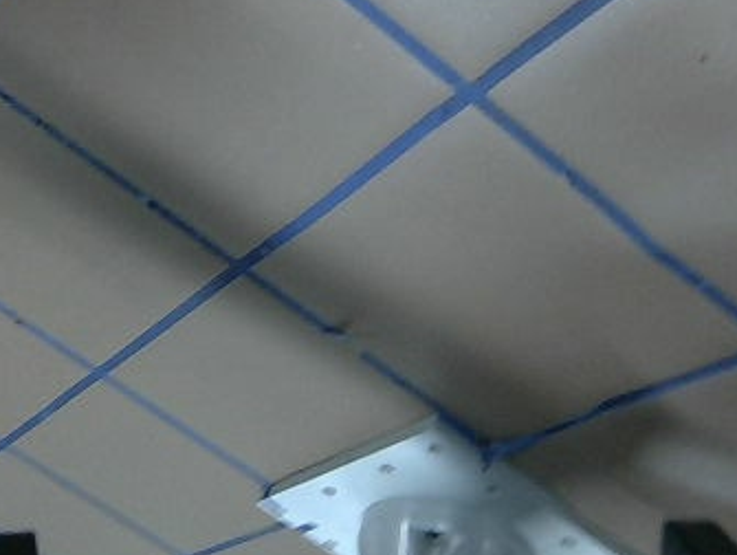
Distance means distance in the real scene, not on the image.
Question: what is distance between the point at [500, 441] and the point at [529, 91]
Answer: ~339mm

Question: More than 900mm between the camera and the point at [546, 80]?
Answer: No

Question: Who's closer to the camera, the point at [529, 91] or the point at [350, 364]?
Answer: The point at [529, 91]

